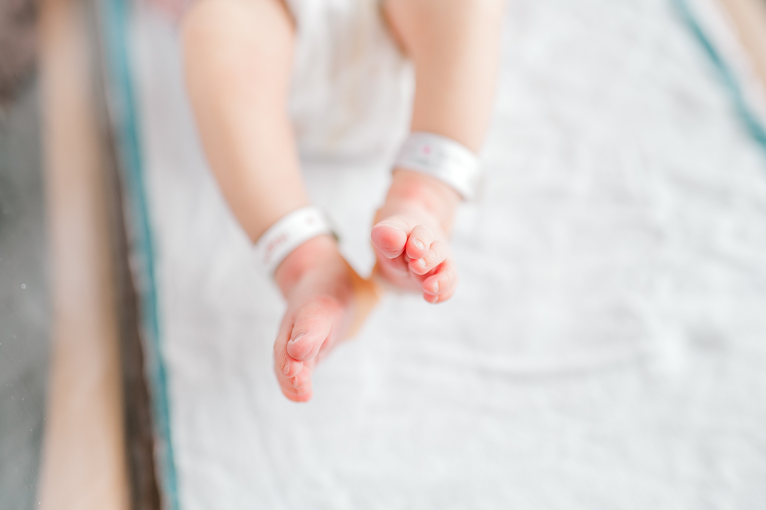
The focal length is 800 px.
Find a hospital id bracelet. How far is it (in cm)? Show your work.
Location: (441, 161)
Endpoints: (404, 143), (478, 179)
Apparent span = √((478 − 404)² + (179 − 143)²) = 82 px
True span ≈ 3.2 cm
Depth = focal length × true span ÷ apparent span = 800 × 3.2 ÷ 82 = 31.2 cm
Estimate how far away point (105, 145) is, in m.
0.41
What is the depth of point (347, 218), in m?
0.39
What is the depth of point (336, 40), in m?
0.35
